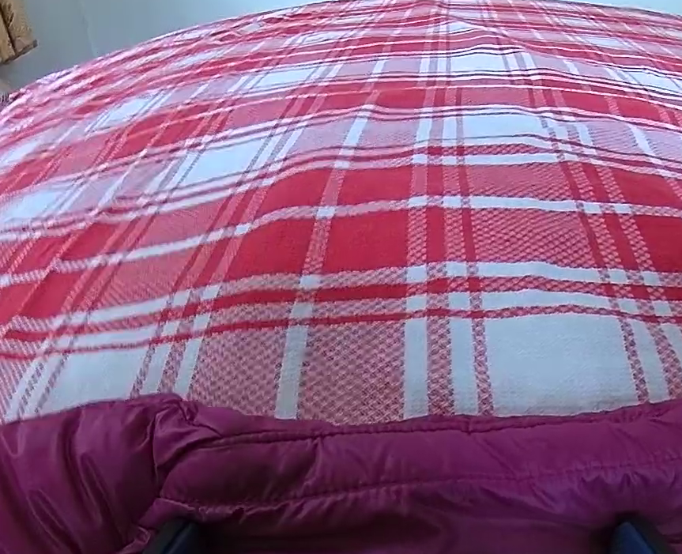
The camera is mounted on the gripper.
Which is at less depth: the bed at [402, 217] or the surface at [427, 351]? Answer 'can't see it' if you can't see it. the surface at [427, 351]
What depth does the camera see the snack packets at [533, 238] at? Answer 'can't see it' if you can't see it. can't see it
